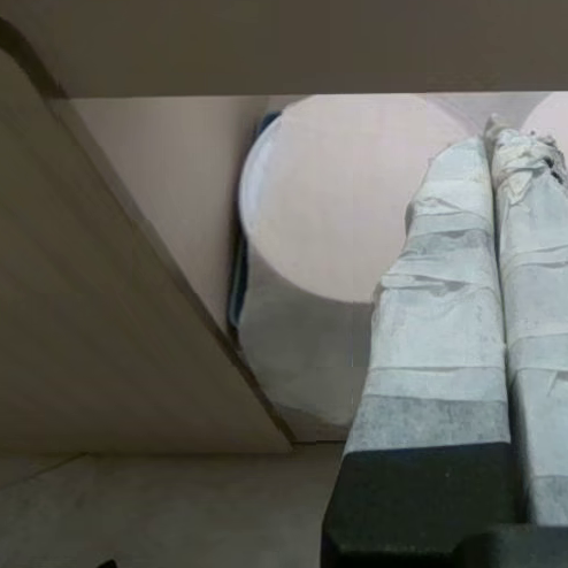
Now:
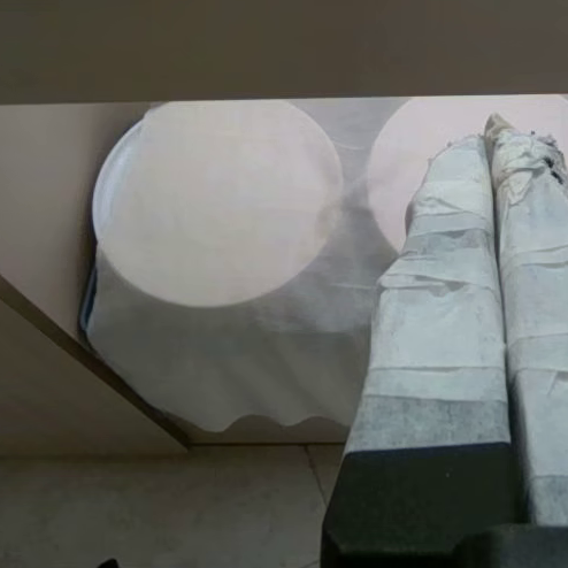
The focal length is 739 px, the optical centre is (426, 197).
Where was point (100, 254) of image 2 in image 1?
[251, 250]
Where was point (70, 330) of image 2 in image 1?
[223, 326]
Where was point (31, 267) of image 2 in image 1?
[199, 261]
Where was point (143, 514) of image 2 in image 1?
[244, 512]
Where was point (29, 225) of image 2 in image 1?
[197, 220]
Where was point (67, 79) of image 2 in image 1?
[346, 69]
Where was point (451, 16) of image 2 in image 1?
out of view
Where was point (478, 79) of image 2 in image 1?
out of view
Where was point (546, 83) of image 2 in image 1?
out of view
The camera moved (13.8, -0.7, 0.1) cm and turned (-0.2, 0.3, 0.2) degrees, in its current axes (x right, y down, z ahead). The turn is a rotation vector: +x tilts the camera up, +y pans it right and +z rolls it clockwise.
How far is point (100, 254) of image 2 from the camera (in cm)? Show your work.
Same point in image 1: (251, 250)
Lens distortion: small
With the camera's turn undone = (251, 250) rotated by (0.2, -0.3, -0.2) degrees = (247, 248)
Parallax in x = 247 - 100 = 147 px
Pixels from centre = 247 - 426 = -179 px
Depth = (focal length · move right - pixels from centre · move ahead) / parallax = (739 · 13.8 - (-179) · 0.1) / 147 = (10198.2 - (-17.9)) / 147 = 10216.1 / 147 = 69.5 cm
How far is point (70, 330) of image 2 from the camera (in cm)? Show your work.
Same point in image 1: (223, 326)
Lens distortion: small
With the camera's turn undone = (223, 326) rotated by (0.2, -0.3, -0.2) degrees = (219, 324)
Parallax in x = 219 - 70 = 149 px
Pixels from centre = 219 - 426 = -207 px
Depth = (focal length · move right - pixels from centre · move ahead) / parallax = (739 · 13.8 - (-207) · 0.1) / 149 = (10198.2 - (-20.7)) / 149 = 10218.9 / 149 = 68.6 cm
